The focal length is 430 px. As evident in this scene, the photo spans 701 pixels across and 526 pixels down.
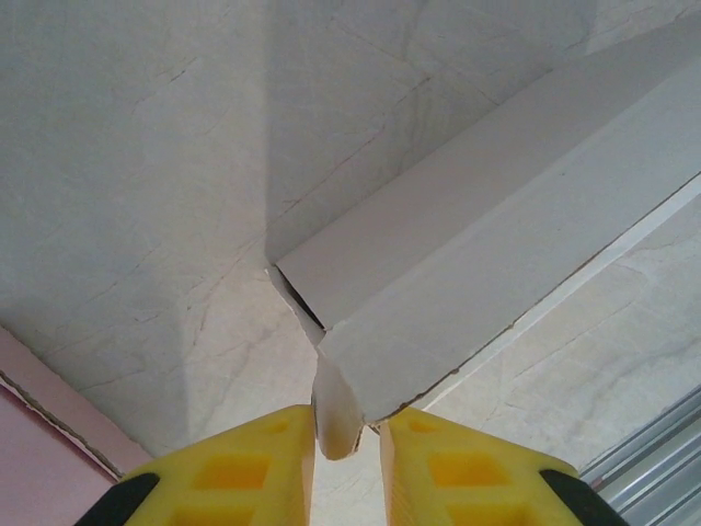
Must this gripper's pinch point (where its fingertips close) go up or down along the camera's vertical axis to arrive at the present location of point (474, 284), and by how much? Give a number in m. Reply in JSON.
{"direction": "up", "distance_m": 0.031}

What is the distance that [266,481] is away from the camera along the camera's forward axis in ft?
0.210

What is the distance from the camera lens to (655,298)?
0.291m

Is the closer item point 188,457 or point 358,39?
point 188,457

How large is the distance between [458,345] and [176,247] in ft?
0.535

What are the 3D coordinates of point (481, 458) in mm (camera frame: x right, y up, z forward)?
(22, -32, 70)

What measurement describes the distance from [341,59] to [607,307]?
0.229 metres

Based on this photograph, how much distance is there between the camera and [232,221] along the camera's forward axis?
0.214 metres

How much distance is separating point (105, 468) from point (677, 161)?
0.230 m

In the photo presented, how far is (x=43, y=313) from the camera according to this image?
0.649ft

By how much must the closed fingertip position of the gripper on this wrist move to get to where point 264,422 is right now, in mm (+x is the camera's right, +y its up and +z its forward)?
(-16, 6, -13)

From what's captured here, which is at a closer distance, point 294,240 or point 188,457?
point 188,457

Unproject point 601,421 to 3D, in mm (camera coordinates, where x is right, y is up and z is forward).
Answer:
(178, -109, 295)

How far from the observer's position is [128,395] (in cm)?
21.3

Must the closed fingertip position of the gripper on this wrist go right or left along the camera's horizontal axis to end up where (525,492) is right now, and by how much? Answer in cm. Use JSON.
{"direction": "right", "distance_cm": 2.4}

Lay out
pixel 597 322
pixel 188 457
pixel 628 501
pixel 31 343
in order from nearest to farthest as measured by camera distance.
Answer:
pixel 188 457
pixel 31 343
pixel 597 322
pixel 628 501

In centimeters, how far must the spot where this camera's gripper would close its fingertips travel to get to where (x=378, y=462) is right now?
18.2

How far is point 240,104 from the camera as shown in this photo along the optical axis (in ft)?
0.680

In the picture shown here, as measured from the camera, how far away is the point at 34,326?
0.649ft

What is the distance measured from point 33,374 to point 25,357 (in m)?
0.010

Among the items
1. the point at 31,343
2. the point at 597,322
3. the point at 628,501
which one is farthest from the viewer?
the point at 628,501

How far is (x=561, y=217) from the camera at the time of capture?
10.1 centimetres

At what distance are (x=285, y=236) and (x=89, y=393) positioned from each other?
0.123 meters

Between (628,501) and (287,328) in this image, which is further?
(628,501)

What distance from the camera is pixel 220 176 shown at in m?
0.210

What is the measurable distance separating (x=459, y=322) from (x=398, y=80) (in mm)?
174

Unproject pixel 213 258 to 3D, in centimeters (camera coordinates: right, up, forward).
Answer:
(-6.5, 0.3, 21.4)
